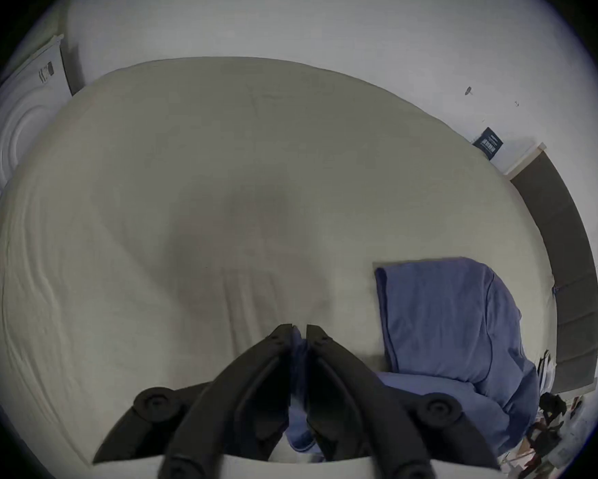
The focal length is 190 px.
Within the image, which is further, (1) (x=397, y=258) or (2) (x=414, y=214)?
(2) (x=414, y=214)

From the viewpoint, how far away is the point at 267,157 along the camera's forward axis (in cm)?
18.8

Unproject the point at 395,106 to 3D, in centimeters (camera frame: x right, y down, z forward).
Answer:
(25.8, -36.1, 40.1)

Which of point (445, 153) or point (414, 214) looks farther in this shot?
point (445, 153)

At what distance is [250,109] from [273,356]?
0.286 metres

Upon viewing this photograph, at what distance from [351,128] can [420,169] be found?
12.9 centimetres

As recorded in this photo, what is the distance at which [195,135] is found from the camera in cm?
18.4

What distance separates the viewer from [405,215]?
200mm

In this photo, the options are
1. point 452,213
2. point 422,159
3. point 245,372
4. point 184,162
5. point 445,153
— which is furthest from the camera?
point 445,153

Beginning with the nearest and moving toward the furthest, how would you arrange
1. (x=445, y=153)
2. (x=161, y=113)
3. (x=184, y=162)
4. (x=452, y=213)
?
1. (x=184, y=162)
2. (x=161, y=113)
3. (x=452, y=213)
4. (x=445, y=153)

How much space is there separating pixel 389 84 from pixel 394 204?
61.7 centimetres

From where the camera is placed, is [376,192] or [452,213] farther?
[452,213]

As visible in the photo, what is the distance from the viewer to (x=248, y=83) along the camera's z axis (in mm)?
279

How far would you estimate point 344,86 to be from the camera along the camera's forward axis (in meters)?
0.376

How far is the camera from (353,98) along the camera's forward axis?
33.7 centimetres

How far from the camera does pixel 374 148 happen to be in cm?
24.7

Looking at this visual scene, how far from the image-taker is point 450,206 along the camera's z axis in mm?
240

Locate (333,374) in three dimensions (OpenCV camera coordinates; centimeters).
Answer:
(1.4, 5.3, 6.4)

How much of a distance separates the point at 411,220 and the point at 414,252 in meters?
0.040

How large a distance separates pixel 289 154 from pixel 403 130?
11.30 inches

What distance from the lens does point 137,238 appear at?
0.126 meters

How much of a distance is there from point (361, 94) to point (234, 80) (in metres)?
0.292

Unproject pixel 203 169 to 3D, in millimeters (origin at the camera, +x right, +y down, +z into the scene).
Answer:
(-91, -68, 165)
